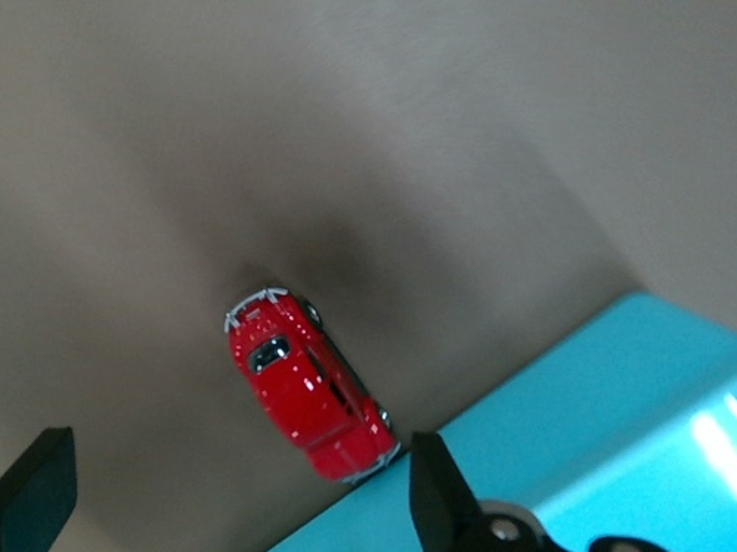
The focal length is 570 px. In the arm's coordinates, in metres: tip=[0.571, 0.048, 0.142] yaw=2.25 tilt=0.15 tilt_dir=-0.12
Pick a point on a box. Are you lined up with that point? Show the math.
Box: pixel (578, 473)
Spot straight below the gripper: (289, 299)
Error right in the image ≈ 0.113 m
Error up in the image ≈ -0.036 m
Image right, in the arm's axes = (cos(yaw), sin(yaw)) = (cos(2.25), sin(2.25)) = (-0.628, 0.778)
Image up, in the arm's axes = (-sin(yaw), cos(yaw)) = (-0.778, -0.628)
Move = error right × image right + error up × image up = 0.113 × (-0.628, 0.778) + (-0.036) × (-0.778, -0.628) = (-0.043, 0.111) m
Goal = tip + move = (0.571, 0.048) + (-0.043, 0.111) = (0.528, 0.159) m
Distance to move = √((-0.043)² + 0.111²) = 0.119 m
Lined up (within 0.02 m)? 0.119 ≥ 0.02, so no
